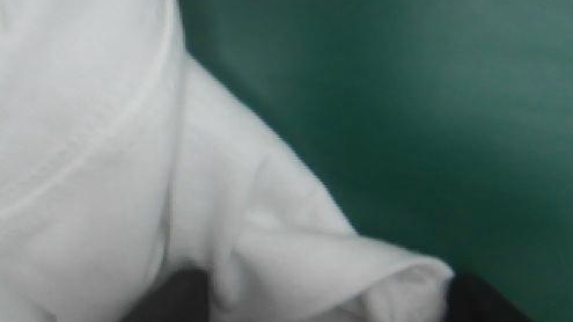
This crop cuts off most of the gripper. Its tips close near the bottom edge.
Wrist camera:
Where does the fabric @ (111, 172) sit laterally compared with the fingertips in inches? Format: JSON Positive means left.
Answer: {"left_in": 1.6}
What depth would a depth sensor at the camera report for the fabric @ (111, 172) in inches? Format: JSON
Answer: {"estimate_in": 4.1}
